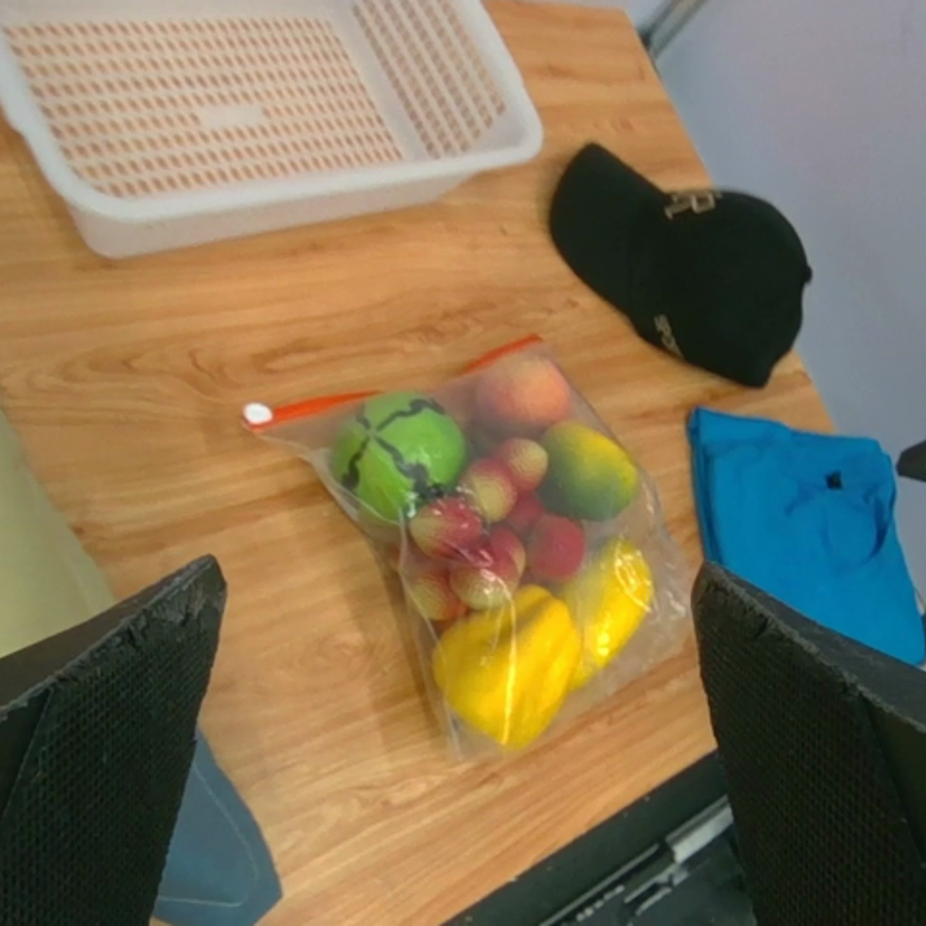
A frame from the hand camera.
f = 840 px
Estimate the left/right move needed to align the gripper with the green ball.
39 millimetres to the left
What's the forward offset of the green ball from the fingertips along the tool axis?
234 millimetres
